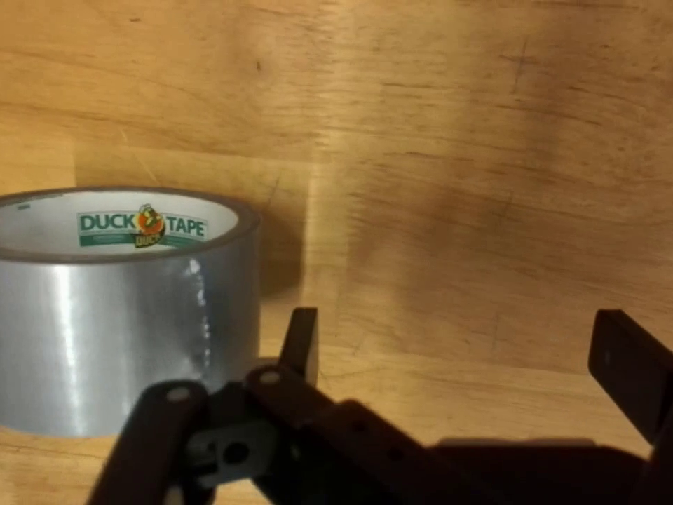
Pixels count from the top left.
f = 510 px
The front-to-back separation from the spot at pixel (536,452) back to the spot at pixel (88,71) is 10.5 cm.
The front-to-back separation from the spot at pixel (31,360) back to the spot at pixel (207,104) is 5.9 cm.
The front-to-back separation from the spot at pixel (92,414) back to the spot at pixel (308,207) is 6.3 cm.
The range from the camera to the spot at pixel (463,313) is 20.6 cm.
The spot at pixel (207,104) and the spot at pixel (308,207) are 5.3 cm apart.
